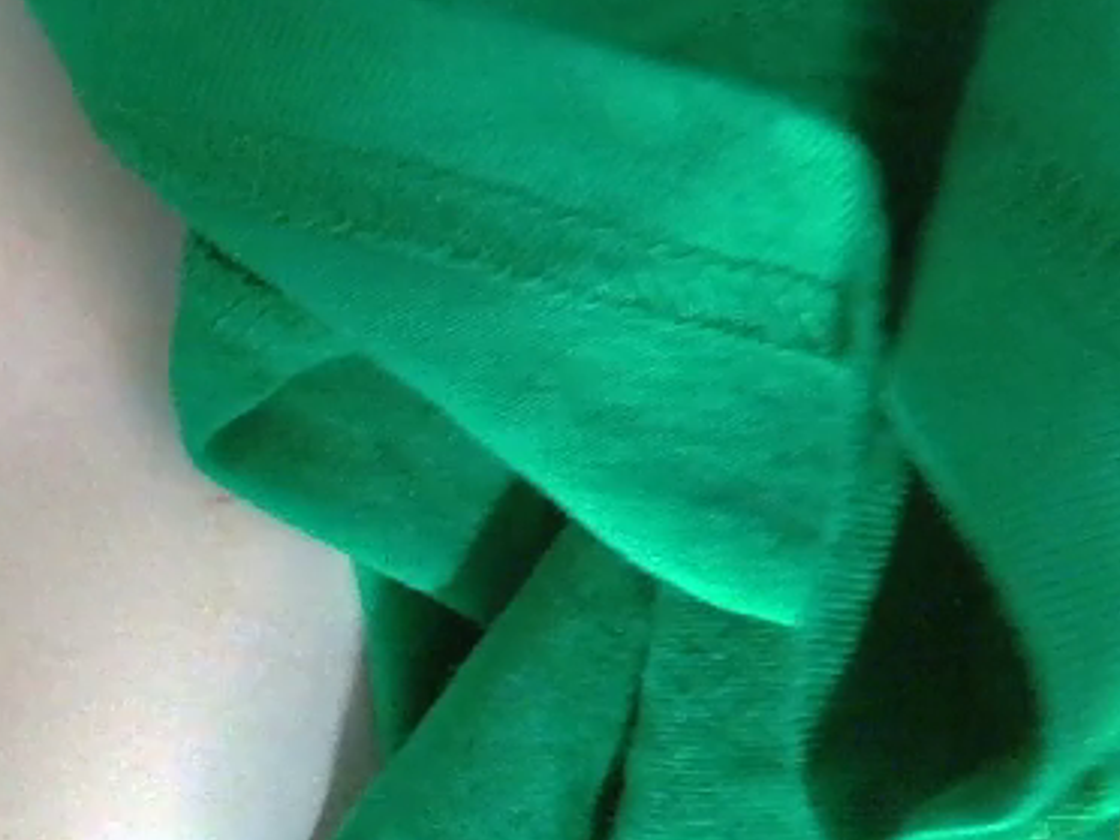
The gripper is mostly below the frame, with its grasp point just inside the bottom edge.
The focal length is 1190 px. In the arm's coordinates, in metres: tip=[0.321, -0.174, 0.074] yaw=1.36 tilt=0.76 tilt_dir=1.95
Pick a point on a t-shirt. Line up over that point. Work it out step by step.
T-shirt: at (594, 263)
Spot straight below the gripper: (230, 665)
Error right in the image ≈ 0.010 m
Error up in the image ≈ 0.044 m
Image right, in the arm's axes = (cos(yaw), sin(yaw)) = (cos(1.36), sin(1.36)) = (0.209, 0.978)
Image up, in the arm's axes = (-sin(yaw), cos(yaw)) = (-0.978, 0.209)
Move = error right × image right + error up × image up = 0.010 × (0.209, 0.978) + 0.044 × (-0.978, 0.209) = (-0.041, 0.019) m
Goal = tip + move = (0.321, -0.174) + (-0.041, 0.019) = (0.280, -0.155) m
Length of the move = √((-0.041)² + 0.019²) = 0.045 m
Lined up before moving (within 0.02 m)? 0.045 ≥ 0.02, so no
